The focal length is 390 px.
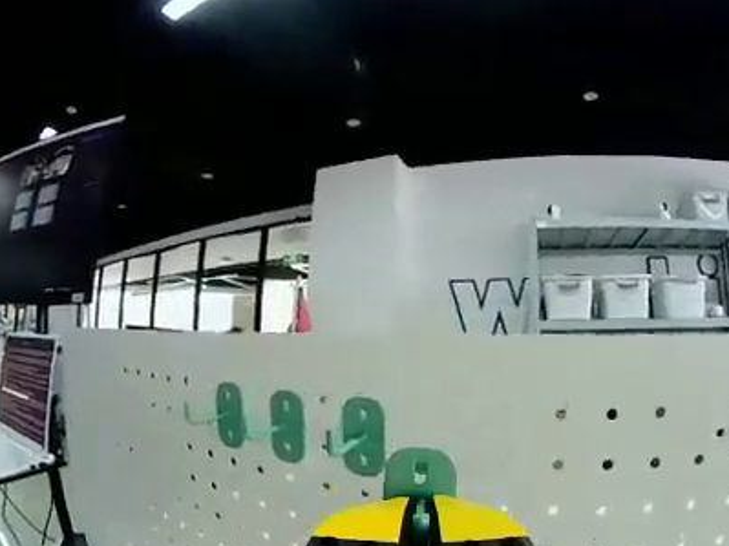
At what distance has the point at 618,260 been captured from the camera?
2.156 m

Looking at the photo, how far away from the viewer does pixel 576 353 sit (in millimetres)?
161

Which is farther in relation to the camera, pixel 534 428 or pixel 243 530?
pixel 243 530

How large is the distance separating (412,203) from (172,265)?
344.9 centimetres

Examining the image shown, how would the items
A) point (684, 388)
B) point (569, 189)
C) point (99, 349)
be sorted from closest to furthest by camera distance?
1. point (684, 388)
2. point (99, 349)
3. point (569, 189)

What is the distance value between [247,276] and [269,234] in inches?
20.70

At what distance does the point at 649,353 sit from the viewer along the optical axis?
14.5 cm

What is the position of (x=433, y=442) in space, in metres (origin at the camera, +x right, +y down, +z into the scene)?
(0.034, 0.087, 0.182)

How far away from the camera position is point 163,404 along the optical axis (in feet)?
0.912

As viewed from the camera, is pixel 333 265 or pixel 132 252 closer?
pixel 333 265

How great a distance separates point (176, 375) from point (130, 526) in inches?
8.48

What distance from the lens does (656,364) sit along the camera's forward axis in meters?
0.142

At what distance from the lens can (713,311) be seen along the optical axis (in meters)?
1.631

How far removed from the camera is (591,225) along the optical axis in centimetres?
189.3

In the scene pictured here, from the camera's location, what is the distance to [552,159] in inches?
99.47

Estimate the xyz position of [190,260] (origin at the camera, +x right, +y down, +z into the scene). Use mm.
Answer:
(-2216, -208, 4590)

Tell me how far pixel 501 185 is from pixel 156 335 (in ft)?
8.972

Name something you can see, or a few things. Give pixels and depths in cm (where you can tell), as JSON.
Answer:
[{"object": "dark monitor", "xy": [26, 207]}, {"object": "laptop", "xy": [0, 417]}, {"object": "green hook assembly", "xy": [419, 470], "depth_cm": 11.7}, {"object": "pegboard", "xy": [629, 453], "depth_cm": 13.8}]
